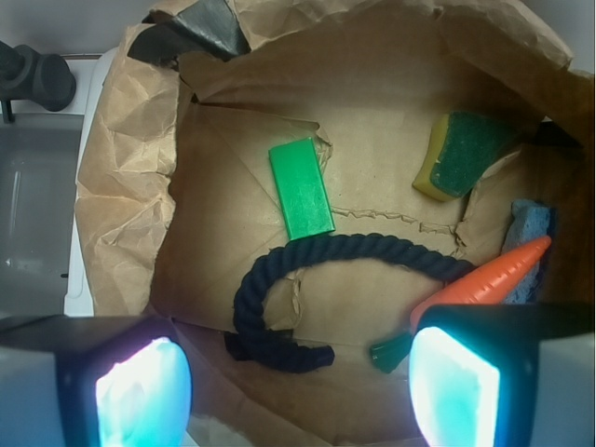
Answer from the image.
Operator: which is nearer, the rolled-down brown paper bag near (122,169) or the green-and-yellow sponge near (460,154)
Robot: the rolled-down brown paper bag
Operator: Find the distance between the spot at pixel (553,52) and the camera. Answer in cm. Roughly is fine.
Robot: roughly 12 cm
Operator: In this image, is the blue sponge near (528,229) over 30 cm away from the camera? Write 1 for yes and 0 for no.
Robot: 0
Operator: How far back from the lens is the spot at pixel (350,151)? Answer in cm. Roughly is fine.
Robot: roughly 21 cm
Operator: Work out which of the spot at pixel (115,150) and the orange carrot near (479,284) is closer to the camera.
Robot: the spot at pixel (115,150)
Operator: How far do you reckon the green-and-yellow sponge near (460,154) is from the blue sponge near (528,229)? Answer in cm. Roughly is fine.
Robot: roughly 6 cm
